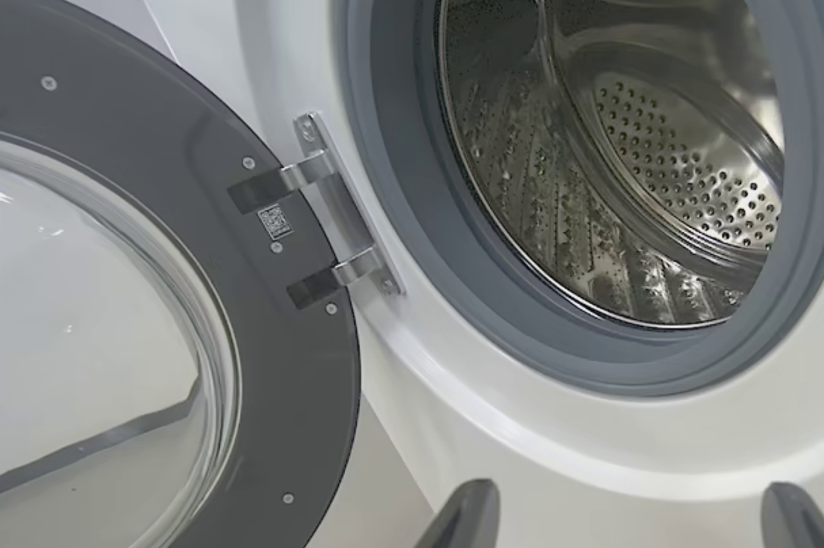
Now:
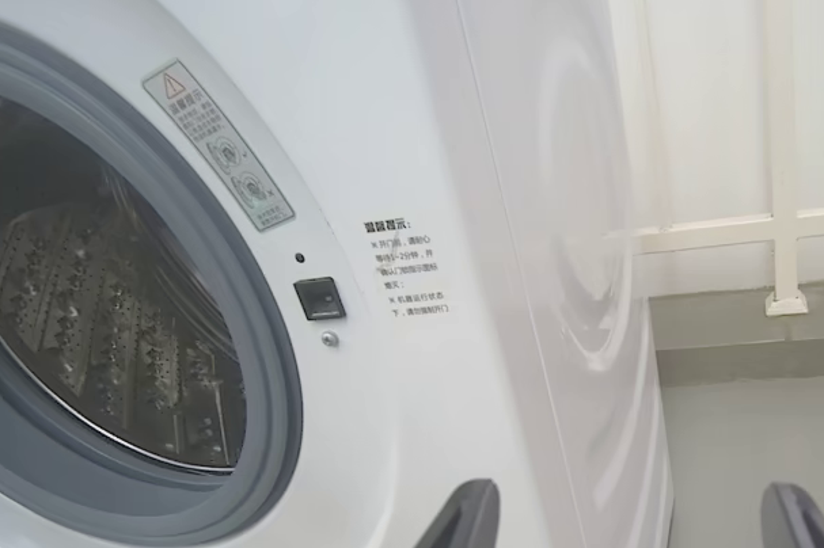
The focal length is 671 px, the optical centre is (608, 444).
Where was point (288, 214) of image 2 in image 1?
out of view
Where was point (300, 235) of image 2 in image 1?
out of view
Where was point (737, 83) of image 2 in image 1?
out of view
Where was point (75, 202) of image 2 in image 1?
[516, 63]
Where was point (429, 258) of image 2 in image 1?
out of view
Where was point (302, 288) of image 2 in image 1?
out of view
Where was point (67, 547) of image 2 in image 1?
[531, 392]
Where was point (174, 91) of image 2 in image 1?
out of view
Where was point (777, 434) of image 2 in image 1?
out of view
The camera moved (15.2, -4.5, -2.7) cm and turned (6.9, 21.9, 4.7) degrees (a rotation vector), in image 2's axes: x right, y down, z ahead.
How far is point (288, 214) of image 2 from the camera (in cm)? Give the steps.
Match in image 1: out of view, so can't triangulate
Estimated depth ≈ 32.1 cm
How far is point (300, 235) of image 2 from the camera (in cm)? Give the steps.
Match in image 1: out of view, so can't triangulate
Estimated depth ≈ 32.6 cm
